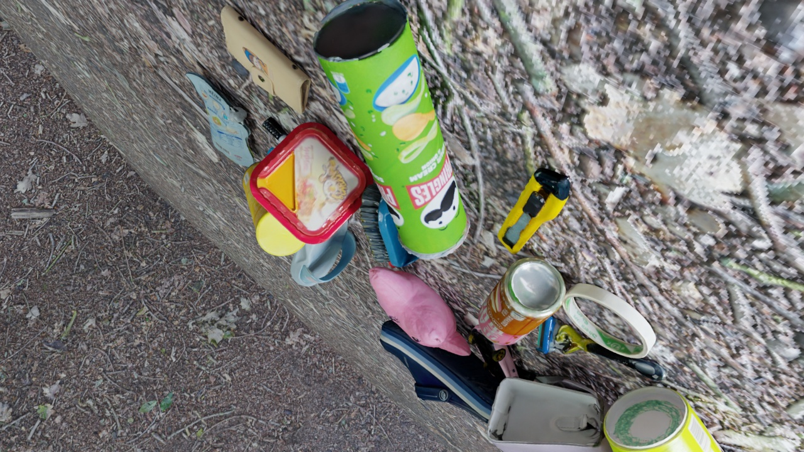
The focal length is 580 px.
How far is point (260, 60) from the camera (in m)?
0.614
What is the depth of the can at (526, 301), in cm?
58.3
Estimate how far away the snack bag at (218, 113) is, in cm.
90.2
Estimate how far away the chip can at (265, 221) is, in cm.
85.5
